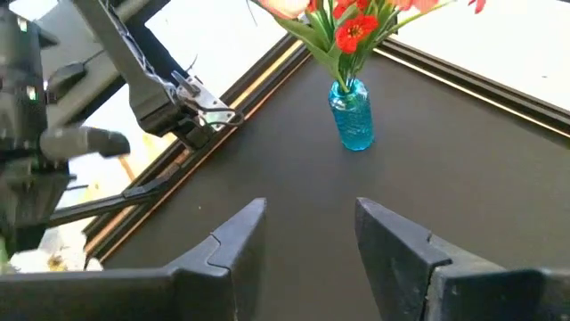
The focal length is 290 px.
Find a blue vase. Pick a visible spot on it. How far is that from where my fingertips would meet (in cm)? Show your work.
Where the fingertips would meet: at (318, 210), depth ≈ 10.9 cm
Blue vase: at (353, 116), depth ≈ 40.2 cm
Ahead = object depth − fingertip depth = 40.2 − 10.9 = 29.3 cm
Right of the fingertips ≈ 7.6 cm
Down from the fingertips ≈ -8.1 cm
Total distance = √(ahead² + right² + down²) = √(29.3² + 7.6² + (-8.1)²) = 31.3 cm
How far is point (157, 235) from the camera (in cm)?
53.6
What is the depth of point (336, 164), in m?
0.481
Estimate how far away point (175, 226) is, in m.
0.531
